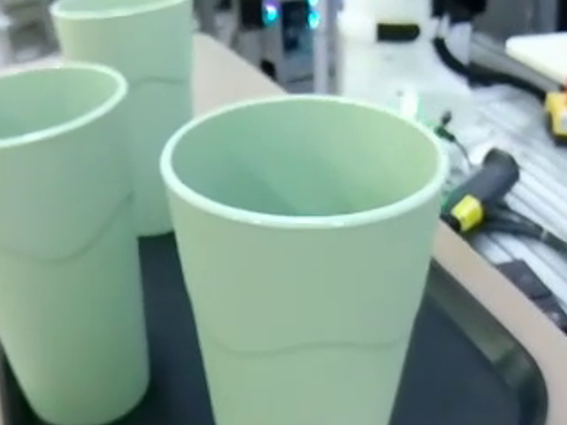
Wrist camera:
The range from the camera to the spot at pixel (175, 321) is 372 mm.
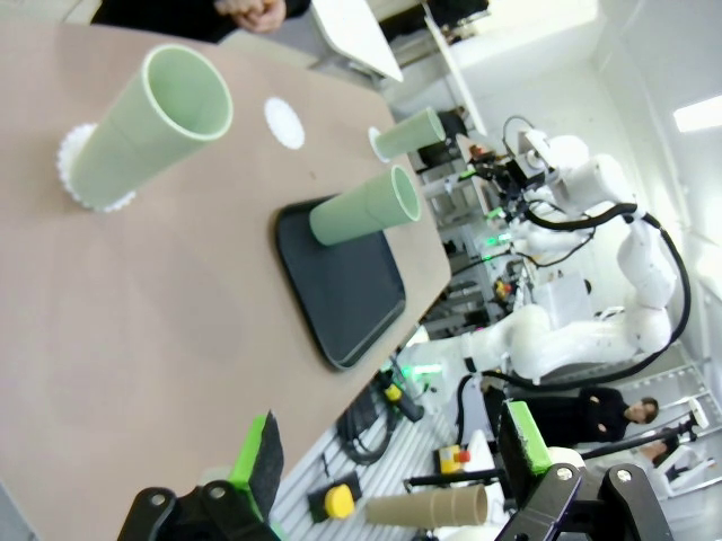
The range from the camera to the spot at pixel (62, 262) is 294 mm.
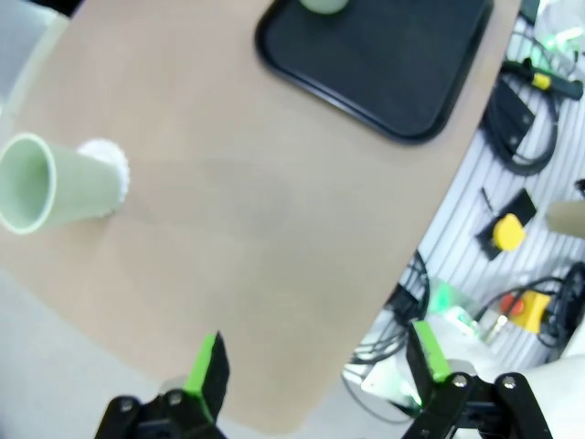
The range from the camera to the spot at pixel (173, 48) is 368 mm.
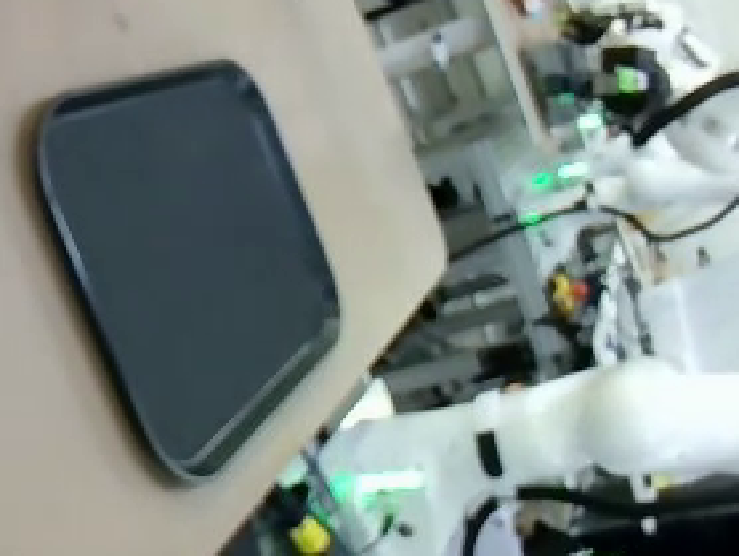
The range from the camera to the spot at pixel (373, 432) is 1176 mm.
